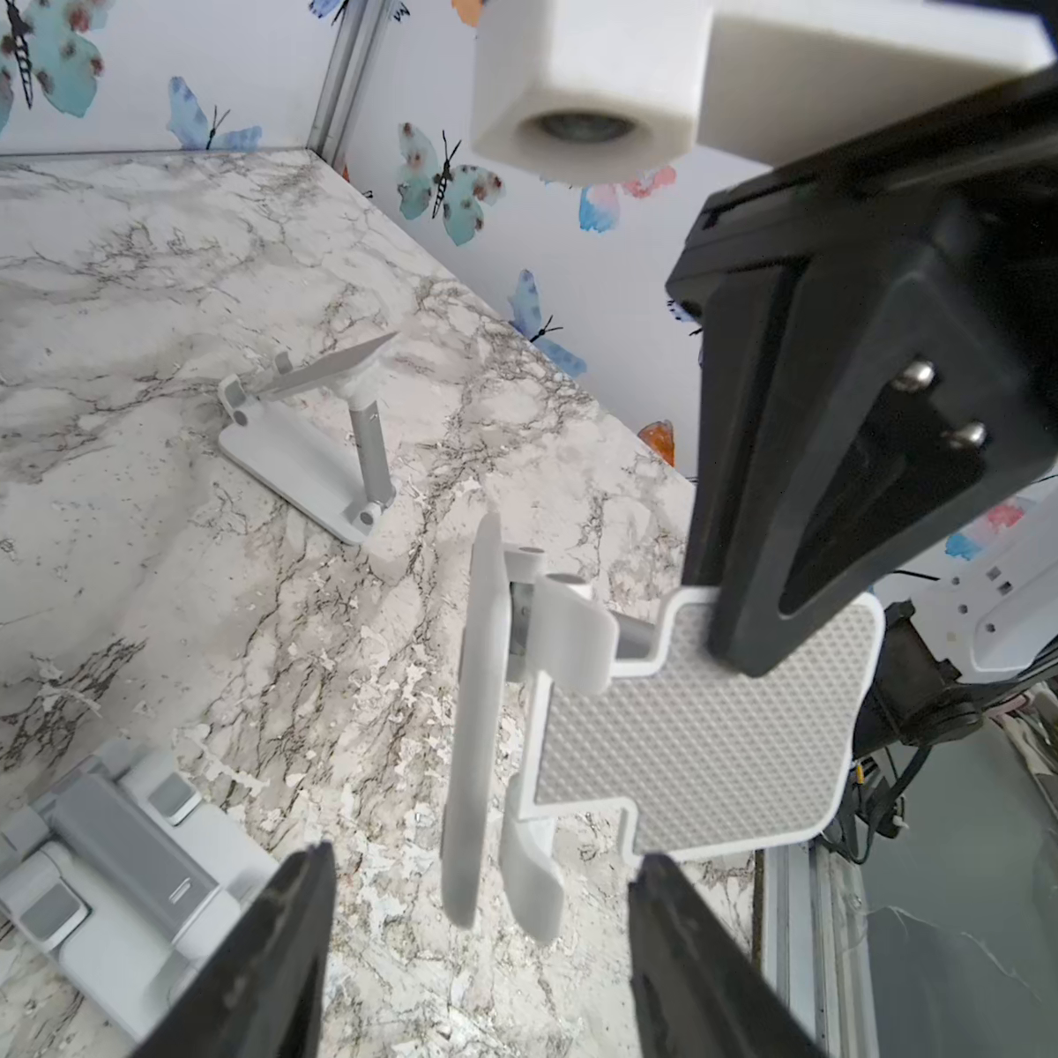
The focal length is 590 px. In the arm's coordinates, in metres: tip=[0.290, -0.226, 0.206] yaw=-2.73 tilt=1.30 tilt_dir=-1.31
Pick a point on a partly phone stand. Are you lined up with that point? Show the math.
Partly phone stand: at (346, 494)
Where the gripper would land, going straight down: (225, 1046)
Gap right in the image ≈ -0.001 m
Gap up in the image ≈ 0.276 m
Image right, in the arm's axes = (cos(yaw), sin(yaw)) = (cos(-2.73), sin(-2.73)) = (-0.916, -0.400)
Image up, in the arm's axes = (-sin(yaw), cos(yaw)) = (0.400, -0.916)
Move = gap right × image right + gap up × image up = -0.001 × (-0.916, -0.400) + 0.276 × (0.400, -0.916) = (0.111, -0.252) m
Target = tip + move = (0.290, -0.226) + (0.111, -0.252) = (0.401, -0.478) m
Length of the move = √(0.111² + (-0.252)²) = 0.275 m
Lined up (within 0.02 m)? 0.275 ≥ 0.02, so no
